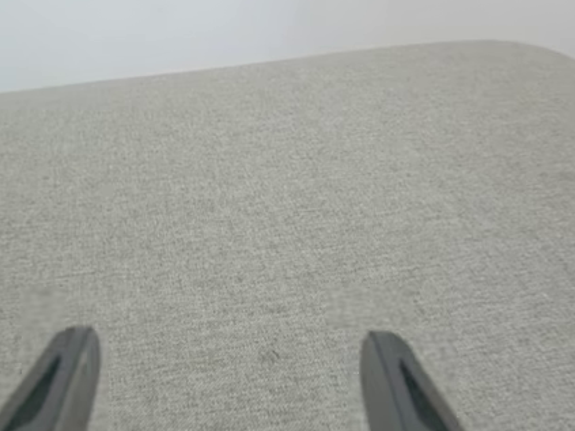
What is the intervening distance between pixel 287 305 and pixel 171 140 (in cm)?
13.9

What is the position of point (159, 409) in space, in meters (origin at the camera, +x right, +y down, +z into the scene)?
(-0.038, 0.057, 0.194)

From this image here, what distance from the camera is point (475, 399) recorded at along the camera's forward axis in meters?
0.204

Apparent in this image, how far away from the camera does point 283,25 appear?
66.0 centimetres

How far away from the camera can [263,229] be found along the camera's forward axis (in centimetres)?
26.9

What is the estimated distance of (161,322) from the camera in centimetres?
22.2

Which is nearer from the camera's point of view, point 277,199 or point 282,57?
point 277,199

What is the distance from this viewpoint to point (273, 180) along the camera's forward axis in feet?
0.992

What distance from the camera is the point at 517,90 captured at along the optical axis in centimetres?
40.9

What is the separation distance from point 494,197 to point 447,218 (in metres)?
0.030

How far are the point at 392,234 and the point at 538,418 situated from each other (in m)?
0.093

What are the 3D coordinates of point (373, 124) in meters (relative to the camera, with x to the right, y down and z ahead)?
(0.044, -0.047, 0.355)

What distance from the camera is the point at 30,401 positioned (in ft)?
0.279

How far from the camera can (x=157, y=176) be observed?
30.3 centimetres

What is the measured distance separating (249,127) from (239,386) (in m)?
0.179

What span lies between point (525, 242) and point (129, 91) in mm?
255

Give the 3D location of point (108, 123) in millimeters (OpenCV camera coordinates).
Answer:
(-98, -50, 362)

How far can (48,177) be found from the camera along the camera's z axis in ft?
0.992

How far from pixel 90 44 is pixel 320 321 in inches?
19.06
